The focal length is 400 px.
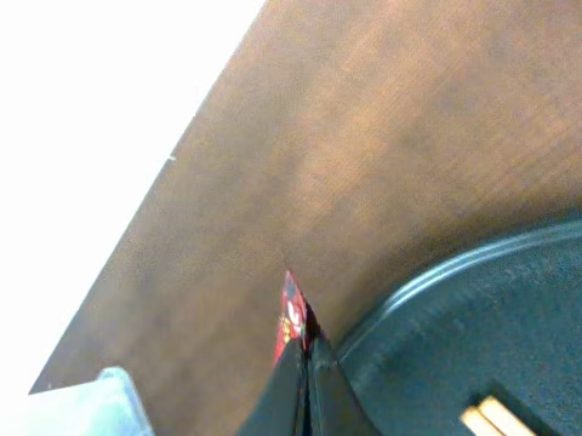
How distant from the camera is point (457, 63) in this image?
16.8cm

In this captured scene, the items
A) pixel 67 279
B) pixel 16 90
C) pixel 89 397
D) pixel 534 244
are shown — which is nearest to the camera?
pixel 534 244

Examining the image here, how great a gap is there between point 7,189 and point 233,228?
17.0 centimetres

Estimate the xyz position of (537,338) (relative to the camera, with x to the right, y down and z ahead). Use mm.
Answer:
(93, 45, 142)

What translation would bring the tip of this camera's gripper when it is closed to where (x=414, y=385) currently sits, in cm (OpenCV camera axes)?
(5.2, 4.3, 8.1)

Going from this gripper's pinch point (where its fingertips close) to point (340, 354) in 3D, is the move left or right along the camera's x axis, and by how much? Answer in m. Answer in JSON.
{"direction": "right", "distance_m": 0.020}

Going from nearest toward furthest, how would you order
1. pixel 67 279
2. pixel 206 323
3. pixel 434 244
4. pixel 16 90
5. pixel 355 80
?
pixel 434 244 < pixel 355 80 < pixel 16 90 < pixel 206 323 < pixel 67 279

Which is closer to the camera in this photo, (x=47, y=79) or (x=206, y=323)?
(x=47, y=79)

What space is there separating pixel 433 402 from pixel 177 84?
26.3cm

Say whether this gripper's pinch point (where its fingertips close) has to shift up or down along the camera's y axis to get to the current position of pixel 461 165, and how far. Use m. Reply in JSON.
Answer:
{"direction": "up", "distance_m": 0.057}

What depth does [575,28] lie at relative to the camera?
0.456 ft

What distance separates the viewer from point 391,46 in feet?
0.622

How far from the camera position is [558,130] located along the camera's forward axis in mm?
143

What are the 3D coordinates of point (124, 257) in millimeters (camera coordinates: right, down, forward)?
(-157, 38, 381)

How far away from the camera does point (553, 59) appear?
14.4 cm

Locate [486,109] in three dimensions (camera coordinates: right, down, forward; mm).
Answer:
(82, -46, 161)

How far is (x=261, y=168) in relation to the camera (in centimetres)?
25.3

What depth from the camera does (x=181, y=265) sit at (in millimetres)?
317

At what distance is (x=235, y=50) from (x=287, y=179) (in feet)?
0.332

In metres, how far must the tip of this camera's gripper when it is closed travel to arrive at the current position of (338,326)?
0.123

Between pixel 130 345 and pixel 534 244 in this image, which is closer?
pixel 534 244

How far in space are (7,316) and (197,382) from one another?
24.5cm

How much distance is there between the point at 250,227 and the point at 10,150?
170mm

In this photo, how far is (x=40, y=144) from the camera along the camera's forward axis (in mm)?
280

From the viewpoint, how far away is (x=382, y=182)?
0.195 m

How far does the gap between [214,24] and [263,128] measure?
86 mm

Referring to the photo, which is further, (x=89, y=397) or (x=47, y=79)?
(x=89, y=397)
